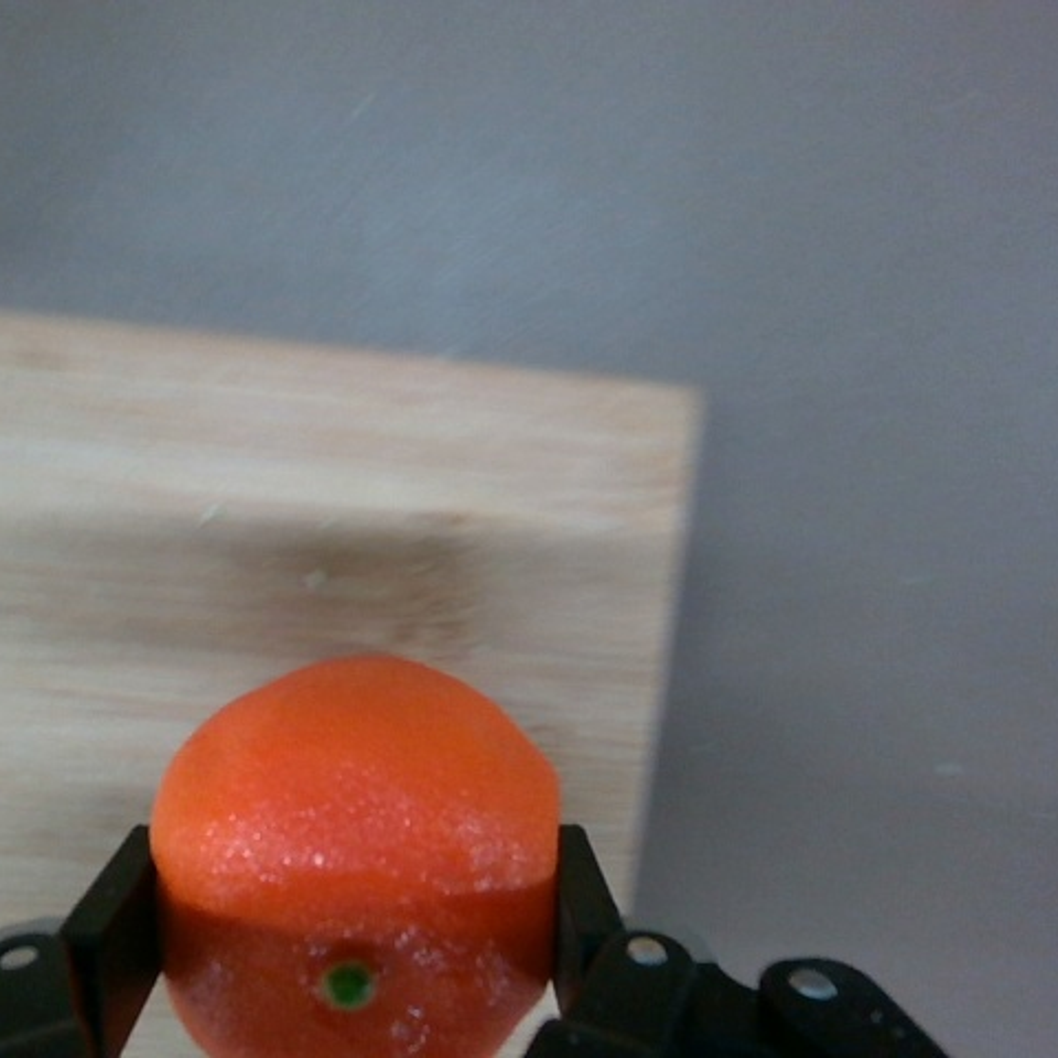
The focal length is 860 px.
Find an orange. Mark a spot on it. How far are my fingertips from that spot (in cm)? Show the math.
Where the fingertips would meet: at (356, 861), depth ≈ 16.4 cm
Orange: at (351, 832), depth ≈ 12.8 cm
Ahead = object depth − fingertip depth = 12.8 − 16.4 = -3.6 cm
Right of the fingertips ≈ 0.1 cm
Down from the fingertips ≈ -1.8 cm
Straight-line distance = √(ahead² + right² + down²) = √((-3.6)² + 0.1² + (-1.8)²) = 4.0 cm
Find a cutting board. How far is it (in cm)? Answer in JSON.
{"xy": [9, 545], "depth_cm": 19.7}
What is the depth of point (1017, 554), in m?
0.220
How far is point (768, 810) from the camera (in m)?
0.226
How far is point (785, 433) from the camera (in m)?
0.213
